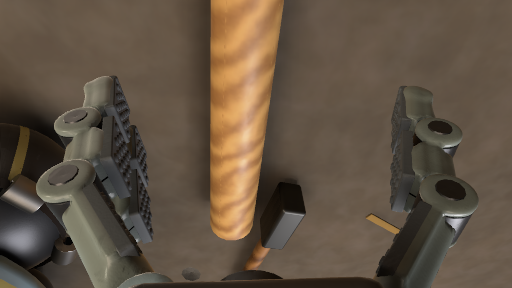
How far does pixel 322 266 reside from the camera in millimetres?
702

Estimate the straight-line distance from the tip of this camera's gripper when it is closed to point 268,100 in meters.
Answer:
0.219

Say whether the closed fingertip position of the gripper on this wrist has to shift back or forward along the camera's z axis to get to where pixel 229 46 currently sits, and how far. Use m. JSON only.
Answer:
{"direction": "forward", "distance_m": 0.156}

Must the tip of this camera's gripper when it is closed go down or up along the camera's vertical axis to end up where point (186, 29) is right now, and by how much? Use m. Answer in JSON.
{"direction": "up", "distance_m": 0.112}

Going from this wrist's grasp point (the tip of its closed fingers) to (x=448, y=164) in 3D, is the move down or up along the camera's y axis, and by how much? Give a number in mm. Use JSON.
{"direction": "down", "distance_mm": 22}

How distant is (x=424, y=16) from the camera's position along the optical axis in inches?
14.16

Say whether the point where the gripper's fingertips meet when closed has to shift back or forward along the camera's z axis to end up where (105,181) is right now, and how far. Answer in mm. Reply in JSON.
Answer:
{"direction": "back", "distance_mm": 46}

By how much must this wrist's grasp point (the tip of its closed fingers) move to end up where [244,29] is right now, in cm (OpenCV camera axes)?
(-1.3, -8.9, 14.2)

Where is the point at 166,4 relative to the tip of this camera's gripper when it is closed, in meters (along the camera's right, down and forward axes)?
(-0.097, -0.132, 0.190)

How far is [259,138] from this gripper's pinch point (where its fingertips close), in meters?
0.239

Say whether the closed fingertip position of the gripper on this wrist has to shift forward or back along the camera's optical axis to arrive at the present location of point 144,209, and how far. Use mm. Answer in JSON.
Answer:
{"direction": "back", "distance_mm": 25}

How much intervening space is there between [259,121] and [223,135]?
1.78 inches

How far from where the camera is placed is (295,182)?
0.523 meters

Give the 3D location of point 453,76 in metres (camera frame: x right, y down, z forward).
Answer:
(0.257, -0.088, 0.412)

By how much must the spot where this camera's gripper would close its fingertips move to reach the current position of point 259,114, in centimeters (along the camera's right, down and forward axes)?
(0.1, -1.8, 21.1)

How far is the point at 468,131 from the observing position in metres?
0.474

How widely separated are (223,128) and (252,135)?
35 mm

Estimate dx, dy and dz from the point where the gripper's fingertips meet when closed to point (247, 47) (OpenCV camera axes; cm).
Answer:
(-1.1, -7.6, 15.3)

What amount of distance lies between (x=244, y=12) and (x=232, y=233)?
32.8 centimetres

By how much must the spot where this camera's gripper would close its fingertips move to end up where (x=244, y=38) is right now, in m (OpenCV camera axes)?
(-0.013, -0.082, 0.148)
